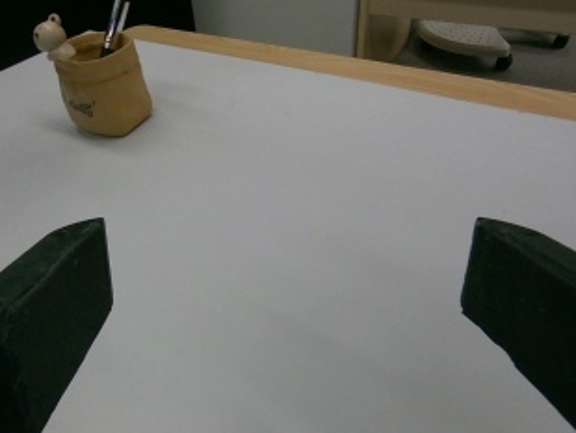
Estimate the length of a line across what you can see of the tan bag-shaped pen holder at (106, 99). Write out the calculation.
Physical size ≈ 10.0 cm
Opposite edges: (87, 35), (117, 134)
Size in pixels = √((117 - 87)² + (134 - 35)²) = 103 px
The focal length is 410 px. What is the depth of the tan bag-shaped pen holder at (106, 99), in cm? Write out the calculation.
Depth = focal length × physical size / size in pixels = 410 × 10.0 / 103 = 39.8 cm
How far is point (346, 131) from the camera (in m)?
0.358
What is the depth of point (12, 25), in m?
1.009
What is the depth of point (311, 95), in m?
0.411
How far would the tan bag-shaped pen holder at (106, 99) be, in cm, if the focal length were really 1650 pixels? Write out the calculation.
Depth = focal length × physical size / size in pixels = 1650 × 10.0 / 103 = 160.2 cm
